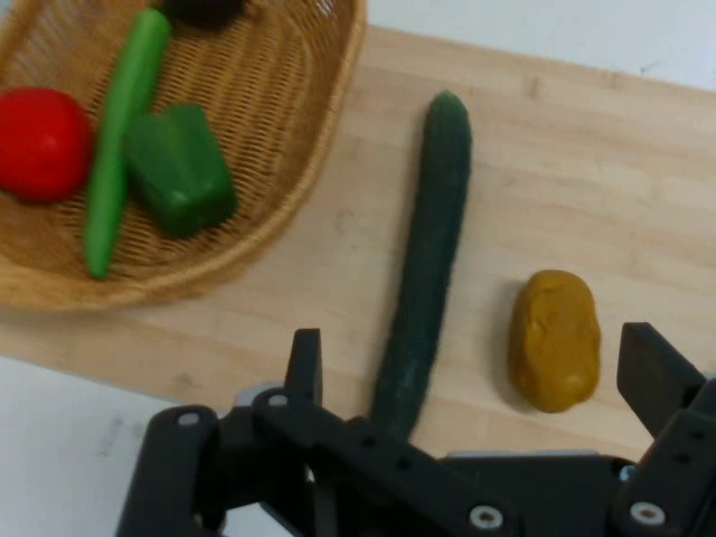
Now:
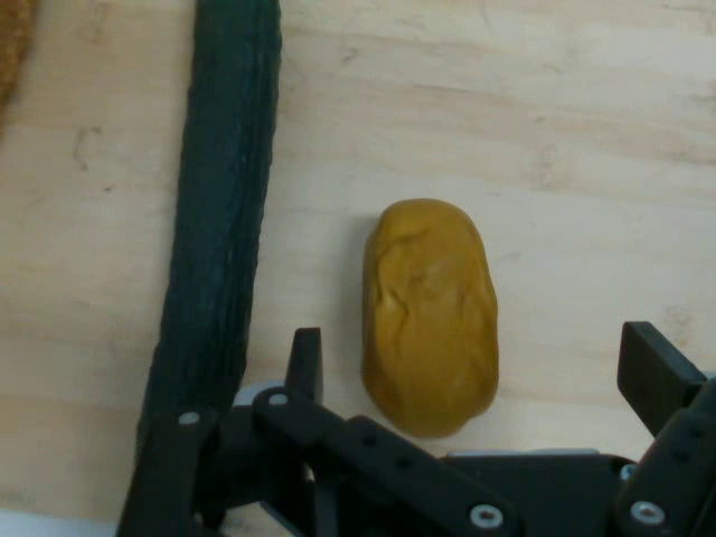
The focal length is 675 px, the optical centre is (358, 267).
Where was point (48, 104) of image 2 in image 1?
[323, 195]
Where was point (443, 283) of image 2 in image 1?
[569, 318]
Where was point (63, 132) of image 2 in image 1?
[331, 212]
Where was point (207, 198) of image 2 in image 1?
[425, 256]
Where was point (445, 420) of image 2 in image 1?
[565, 400]
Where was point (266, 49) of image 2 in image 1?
[464, 175]
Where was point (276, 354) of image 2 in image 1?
[453, 357]
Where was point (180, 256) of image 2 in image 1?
[407, 288]
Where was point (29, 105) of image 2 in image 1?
[312, 194]
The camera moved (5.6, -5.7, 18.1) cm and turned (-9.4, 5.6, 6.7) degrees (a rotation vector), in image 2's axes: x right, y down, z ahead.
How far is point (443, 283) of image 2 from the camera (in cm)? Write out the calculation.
Match in image 1: (569, 318)
Lens distortion: small
Corrected for the turn = (569, 318) rotated by (9.4, -5.6, -6.7) degrees = (497, 187)
Shift in y = 187 - 283 = -96 px
Pixels from centre = 187 - 267 = -80 px
Depth = (focal length · move down - pixels from centre · move ahead) / shift = (675 · (-5.7) - (-80) · 18.1) / (-96) = (-3847.5 - (-1448)) / (-96) = -2399.5 / (-96) = 25.0 cm
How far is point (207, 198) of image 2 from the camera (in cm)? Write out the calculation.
Match in image 1: (425, 256)
Lens distortion: small
Corrected for the turn = (425, 256) rotated by (9.4, -5.6, -6.7) degrees = (351, 140)
Shift in x = 351 - 207 = 144 px
Pixels from centre = 351 - 358 = -7 px
Depth = (focal length · move right - pixels from centre · move ahead) / shift = (675 · 5.6 - (-7) · 18.1) / 144 = (3780 - (-126.7)) / 144 = 3906.7 / 144 = 27.1 cm
